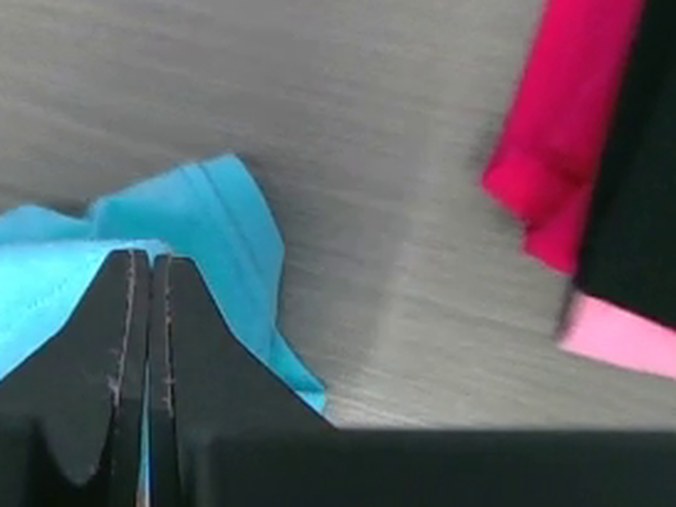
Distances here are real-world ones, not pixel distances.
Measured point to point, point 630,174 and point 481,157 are 104 mm apart.
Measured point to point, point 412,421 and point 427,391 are 12 mm apart.
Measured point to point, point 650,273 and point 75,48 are 237 mm apart.
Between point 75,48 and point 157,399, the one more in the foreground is point 157,399.
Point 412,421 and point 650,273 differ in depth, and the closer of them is point 650,273.
